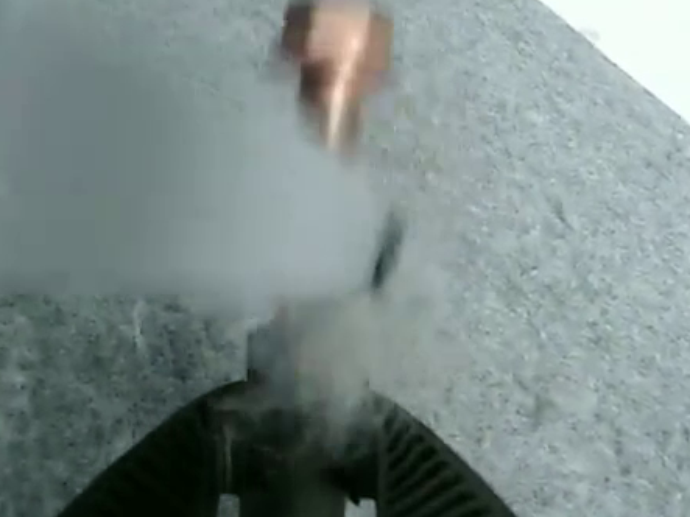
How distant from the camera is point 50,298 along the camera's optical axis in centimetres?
20.4

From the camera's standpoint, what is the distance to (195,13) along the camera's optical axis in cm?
31.1

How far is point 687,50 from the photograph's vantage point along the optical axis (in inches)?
16.39

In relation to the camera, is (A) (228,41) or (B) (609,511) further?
(A) (228,41)

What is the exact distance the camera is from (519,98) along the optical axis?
37.3 cm

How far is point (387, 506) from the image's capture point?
0.321 feet

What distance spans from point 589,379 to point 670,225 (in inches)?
5.06

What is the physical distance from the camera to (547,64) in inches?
16.06

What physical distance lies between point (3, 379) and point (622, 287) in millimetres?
246

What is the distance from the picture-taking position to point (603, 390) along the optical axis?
10.48 inches

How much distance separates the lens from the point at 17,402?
0.183 metres

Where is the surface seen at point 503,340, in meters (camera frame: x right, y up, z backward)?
(0.059, -0.031, -0.263)

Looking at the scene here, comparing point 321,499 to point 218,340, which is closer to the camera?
point 321,499

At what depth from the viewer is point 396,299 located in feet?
0.834

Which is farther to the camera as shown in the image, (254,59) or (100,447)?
(254,59)

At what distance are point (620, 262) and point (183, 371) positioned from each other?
20.9cm

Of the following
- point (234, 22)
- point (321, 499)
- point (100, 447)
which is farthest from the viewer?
point (234, 22)

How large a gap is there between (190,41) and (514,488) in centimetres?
21.7

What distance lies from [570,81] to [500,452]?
9.97 inches

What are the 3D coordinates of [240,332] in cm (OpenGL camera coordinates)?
(-3.3, -2.3, -22.1)

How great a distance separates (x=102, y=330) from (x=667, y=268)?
25.5cm

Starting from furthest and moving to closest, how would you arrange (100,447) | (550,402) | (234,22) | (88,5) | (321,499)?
1. (234,22)
2. (88,5)
3. (550,402)
4. (100,447)
5. (321,499)

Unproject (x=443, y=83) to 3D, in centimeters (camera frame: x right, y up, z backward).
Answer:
(4.9, 8.8, -35.5)
